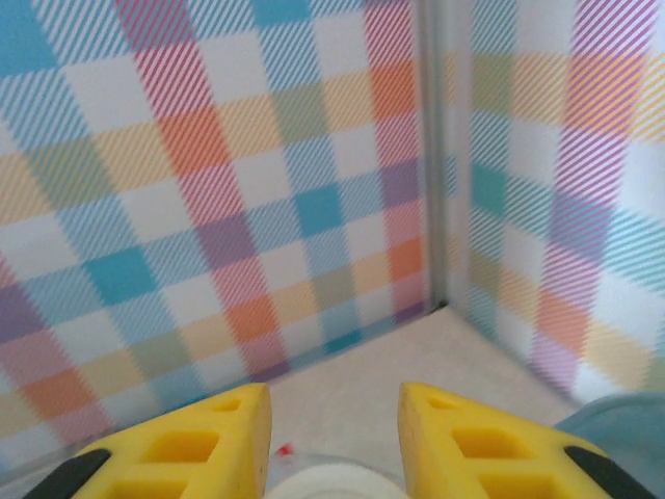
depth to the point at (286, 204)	71.3 cm.
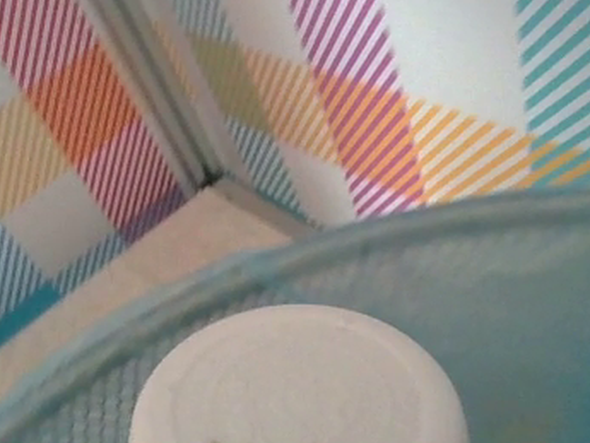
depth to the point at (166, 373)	7.1 cm.
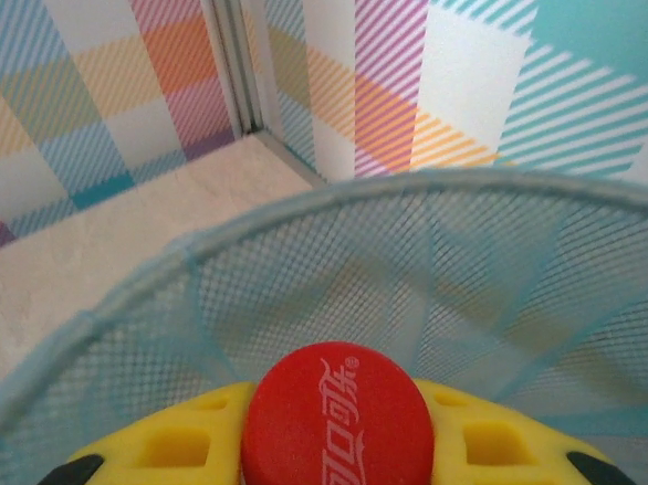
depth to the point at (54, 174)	58.1 cm.
